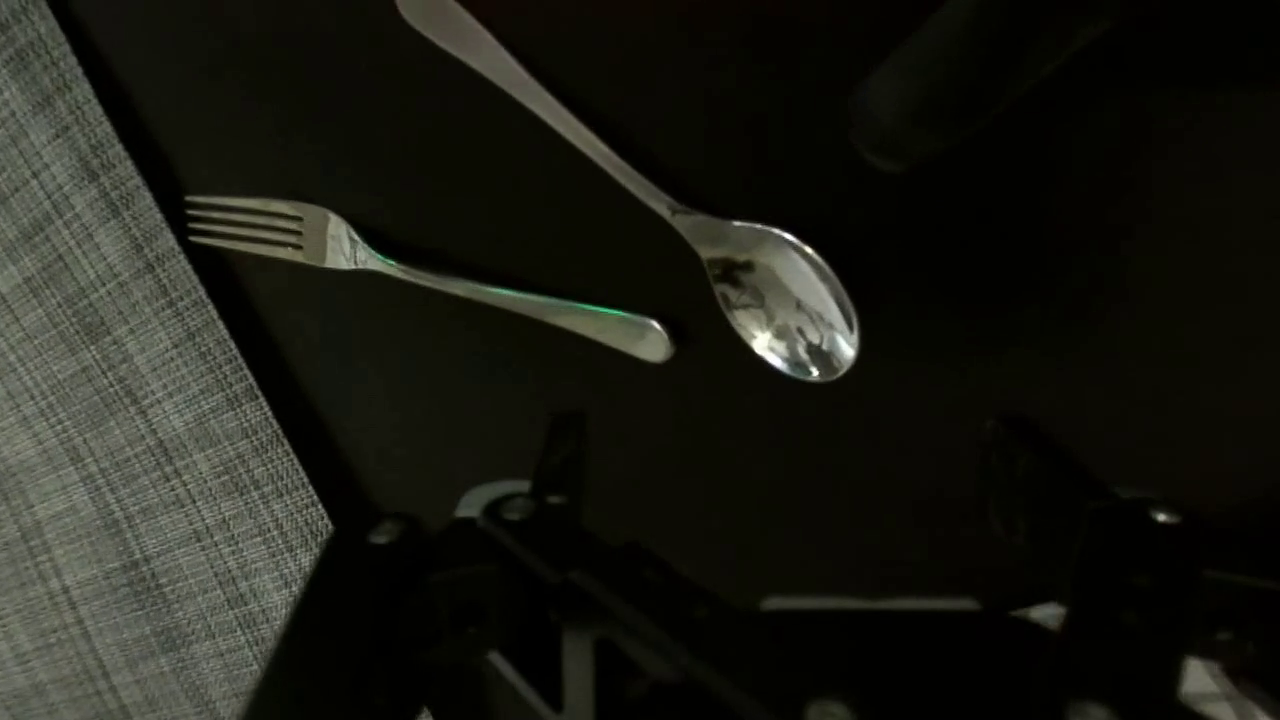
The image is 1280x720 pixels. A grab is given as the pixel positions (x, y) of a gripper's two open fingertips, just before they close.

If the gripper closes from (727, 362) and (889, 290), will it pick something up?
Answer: Yes

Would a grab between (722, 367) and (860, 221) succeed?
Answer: Yes

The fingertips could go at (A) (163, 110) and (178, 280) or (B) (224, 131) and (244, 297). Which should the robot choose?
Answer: B

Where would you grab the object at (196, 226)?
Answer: [[236, 128], [251, 303]]

